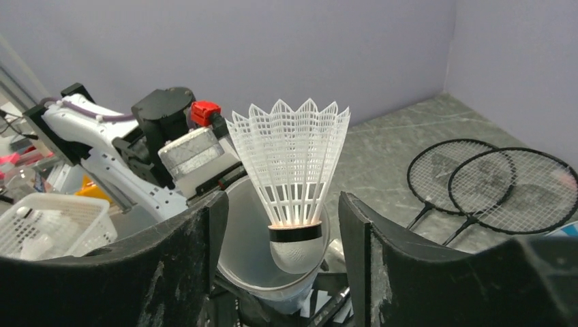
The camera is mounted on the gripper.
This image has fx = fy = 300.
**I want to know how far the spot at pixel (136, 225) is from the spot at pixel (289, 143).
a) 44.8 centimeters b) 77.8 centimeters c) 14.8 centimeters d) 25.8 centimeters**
b

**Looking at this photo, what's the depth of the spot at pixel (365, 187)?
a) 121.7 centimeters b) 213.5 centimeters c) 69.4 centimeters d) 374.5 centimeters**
c

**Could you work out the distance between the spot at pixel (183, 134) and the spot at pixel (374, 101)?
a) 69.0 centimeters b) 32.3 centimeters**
a

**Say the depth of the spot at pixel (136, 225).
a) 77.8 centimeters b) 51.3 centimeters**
a

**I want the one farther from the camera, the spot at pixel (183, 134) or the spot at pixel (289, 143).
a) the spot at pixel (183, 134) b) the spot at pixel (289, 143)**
a

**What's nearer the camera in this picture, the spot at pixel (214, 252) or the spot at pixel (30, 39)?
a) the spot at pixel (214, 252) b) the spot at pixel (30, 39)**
a

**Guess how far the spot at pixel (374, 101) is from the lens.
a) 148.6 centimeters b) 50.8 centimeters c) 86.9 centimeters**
c

